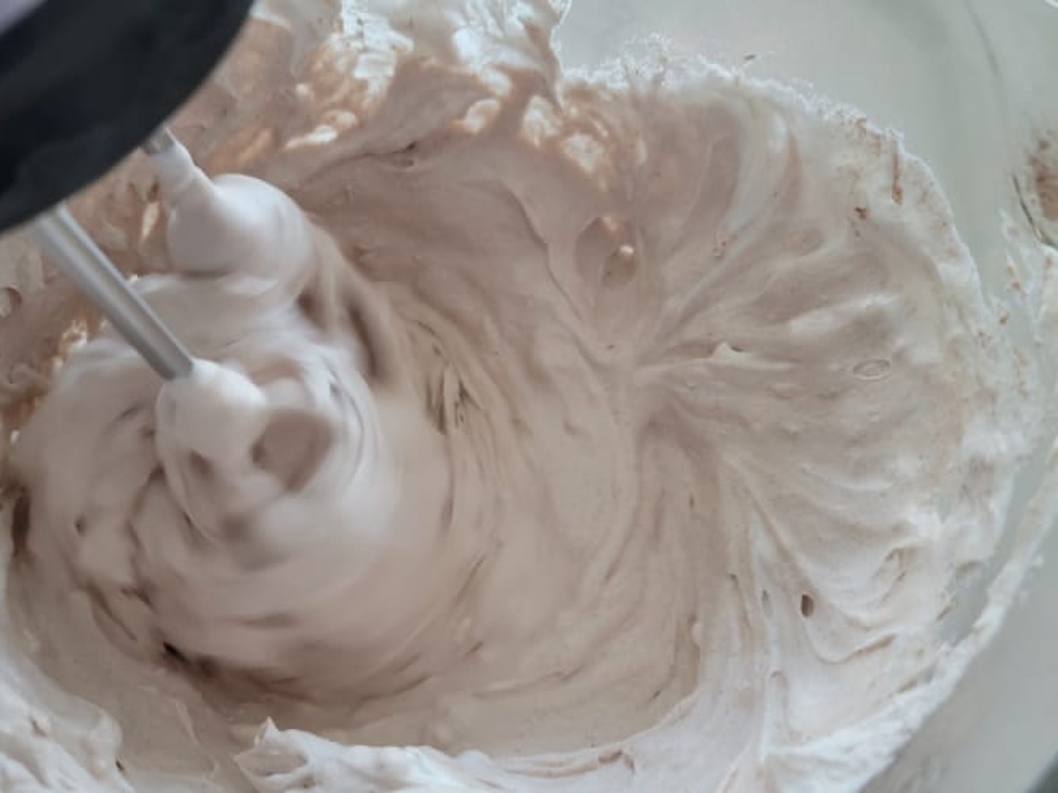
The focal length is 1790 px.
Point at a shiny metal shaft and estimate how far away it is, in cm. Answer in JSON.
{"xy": [111, 291], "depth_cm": 35.9}
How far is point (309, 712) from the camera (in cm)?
45.5
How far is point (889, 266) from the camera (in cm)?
44.1
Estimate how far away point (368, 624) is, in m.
0.443
